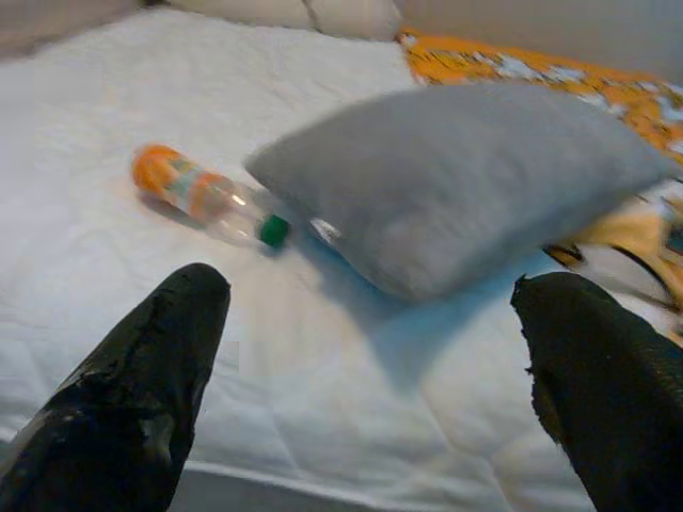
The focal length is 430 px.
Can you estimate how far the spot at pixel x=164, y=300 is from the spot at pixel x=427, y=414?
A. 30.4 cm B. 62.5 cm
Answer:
A
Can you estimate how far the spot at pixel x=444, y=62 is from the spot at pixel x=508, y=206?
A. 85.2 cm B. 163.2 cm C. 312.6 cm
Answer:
A
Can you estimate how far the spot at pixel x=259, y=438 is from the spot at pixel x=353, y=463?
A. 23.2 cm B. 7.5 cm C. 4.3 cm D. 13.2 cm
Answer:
B
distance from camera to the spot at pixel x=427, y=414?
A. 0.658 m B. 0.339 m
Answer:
B
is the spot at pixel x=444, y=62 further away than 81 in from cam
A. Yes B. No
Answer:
B
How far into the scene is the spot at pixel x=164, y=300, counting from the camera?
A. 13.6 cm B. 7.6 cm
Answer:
B
